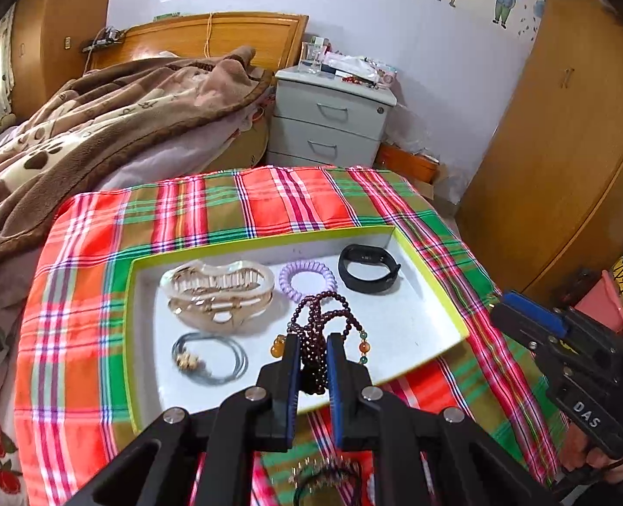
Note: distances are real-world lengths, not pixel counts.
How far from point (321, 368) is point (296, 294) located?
4.85 inches

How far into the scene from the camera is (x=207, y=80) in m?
0.68

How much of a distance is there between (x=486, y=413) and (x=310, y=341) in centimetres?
21.8

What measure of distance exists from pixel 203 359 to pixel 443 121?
1401mm

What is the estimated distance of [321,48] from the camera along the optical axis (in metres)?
0.73

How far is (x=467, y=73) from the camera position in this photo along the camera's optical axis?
0.91 m

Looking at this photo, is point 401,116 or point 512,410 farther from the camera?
point 401,116

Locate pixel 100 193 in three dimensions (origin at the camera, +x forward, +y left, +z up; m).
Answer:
(0.278, 0.290, 0.089)

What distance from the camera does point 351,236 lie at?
28.2 centimetres

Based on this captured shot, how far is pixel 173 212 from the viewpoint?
0.29 metres

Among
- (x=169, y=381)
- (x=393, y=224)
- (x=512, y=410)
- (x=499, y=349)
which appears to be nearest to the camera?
(x=169, y=381)

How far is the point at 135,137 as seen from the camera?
41.8 cm

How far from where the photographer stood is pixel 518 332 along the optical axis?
12.1cm

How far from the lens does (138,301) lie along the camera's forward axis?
0.19m

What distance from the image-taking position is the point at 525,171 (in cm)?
77.7

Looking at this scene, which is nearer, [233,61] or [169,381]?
[169,381]

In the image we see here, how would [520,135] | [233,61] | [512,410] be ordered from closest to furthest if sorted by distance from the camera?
[512,410] → [233,61] → [520,135]

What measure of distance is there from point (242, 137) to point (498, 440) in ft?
2.95

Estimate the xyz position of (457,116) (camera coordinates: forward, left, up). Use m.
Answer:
(1.067, -0.724, 0.701)

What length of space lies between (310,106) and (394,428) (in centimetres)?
91.2

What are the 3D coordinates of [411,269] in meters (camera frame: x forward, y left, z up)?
(0.278, -0.110, -0.017)

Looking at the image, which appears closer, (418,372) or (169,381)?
(169,381)

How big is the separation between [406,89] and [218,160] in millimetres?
972
